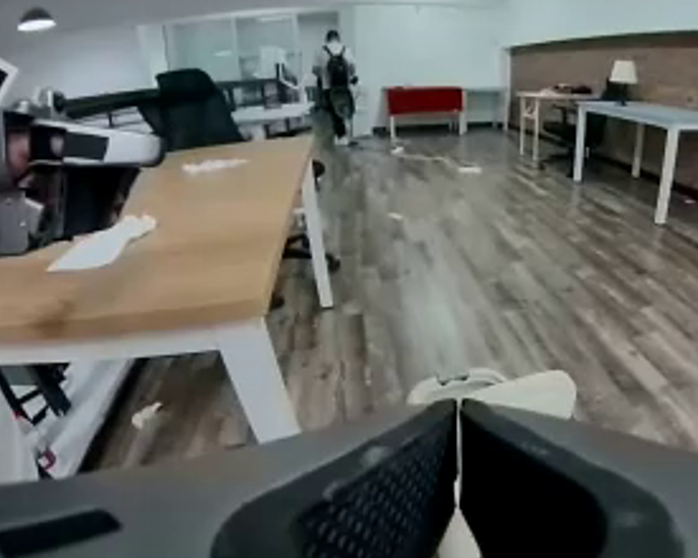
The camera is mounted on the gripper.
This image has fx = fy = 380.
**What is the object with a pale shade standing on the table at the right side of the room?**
A table lamp

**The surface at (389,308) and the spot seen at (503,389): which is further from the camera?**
surface at (389,308)

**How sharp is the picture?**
The picture is rather soft and blurry, with little fine detail in the far part of the room.

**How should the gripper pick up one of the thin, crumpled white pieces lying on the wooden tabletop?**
Pinch a raised fold gently

